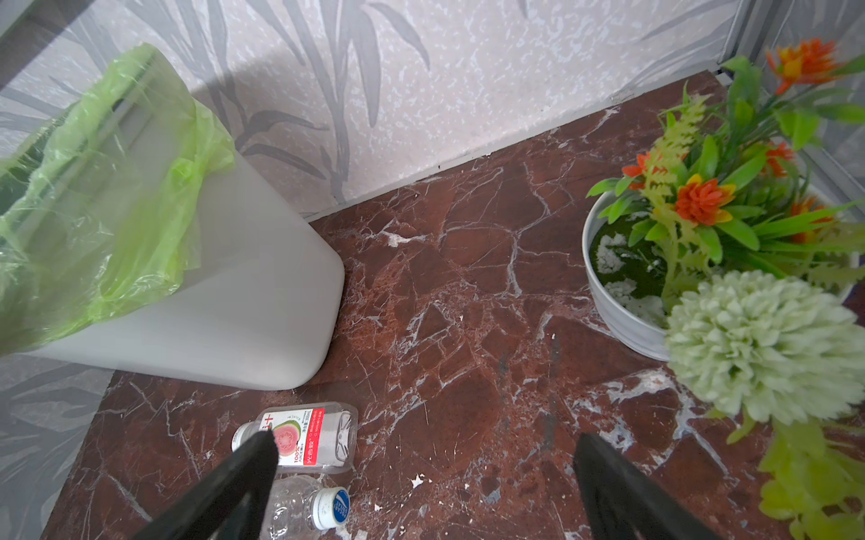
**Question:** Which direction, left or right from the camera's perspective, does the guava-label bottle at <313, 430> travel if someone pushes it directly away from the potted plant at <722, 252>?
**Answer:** left

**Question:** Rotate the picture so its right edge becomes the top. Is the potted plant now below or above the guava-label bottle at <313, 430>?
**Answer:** above

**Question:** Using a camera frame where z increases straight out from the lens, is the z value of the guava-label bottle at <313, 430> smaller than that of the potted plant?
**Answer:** no

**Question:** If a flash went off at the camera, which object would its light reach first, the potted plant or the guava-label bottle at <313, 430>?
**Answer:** the potted plant

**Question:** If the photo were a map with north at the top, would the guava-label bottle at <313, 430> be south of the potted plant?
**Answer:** yes

